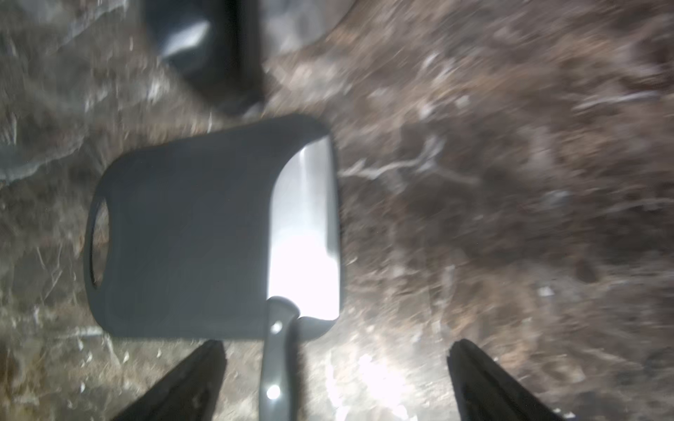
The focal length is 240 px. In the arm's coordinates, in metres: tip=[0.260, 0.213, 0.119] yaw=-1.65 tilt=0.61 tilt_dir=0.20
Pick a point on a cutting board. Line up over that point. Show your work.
Cutting board: at (186, 193)
Going straight down, the gripper lands at: (359, 294)
Gap right in the picture ≈ -0.177 m
Gap up in the picture ≈ 0.086 m
Picture right, in the arm's axes = (cos(yaw), sin(yaw)) = (cos(-1.65), sin(-1.65)) = (-0.079, -0.997)
Picture up, in the arm's axes = (-sin(yaw), cos(yaw)) = (0.997, -0.079)
Move = gap right × picture right + gap up × picture up = -0.177 × (-0.079, -0.997) + 0.086 × (0.997, -0.079) = (0.100, 0.170) m
Goal = tip + move = (0.260, 0.213) + (0.100, 0.170) = (0.360, 0.383) m
Distance to move = √(0.100² + 0.170²) = 0.197 m
Already lined up (within 0.02 m)? 0.197 ≥ 0.02, so no
